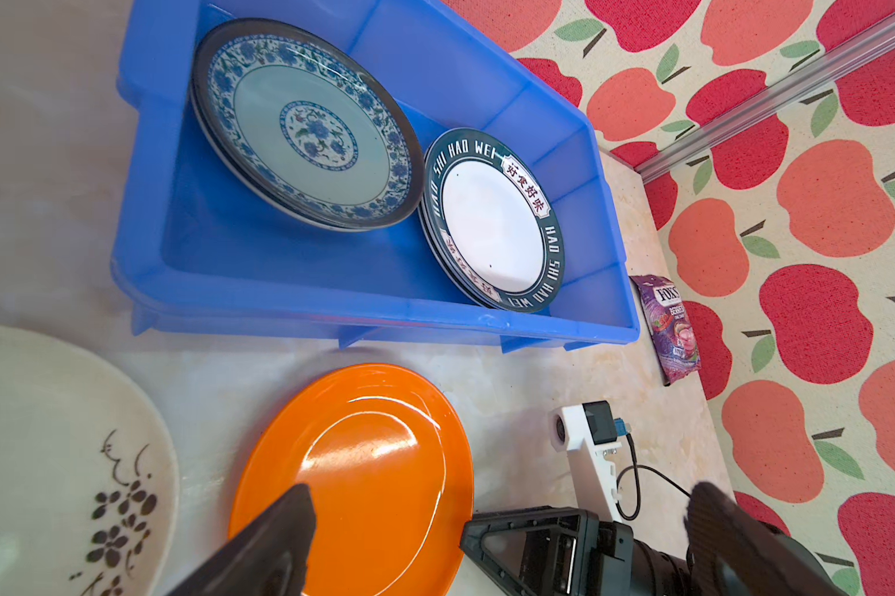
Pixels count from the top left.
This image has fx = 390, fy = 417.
Operator: Which side of centre, right or left, is the only one the part of the blue-patterned plate seen at (306,126) is present in?
Robot: left
Operator: If this photo were printed on thin paper and viewed from the front, which side would the cream plate seen at (69,466) be on, right or left?
Robot: left
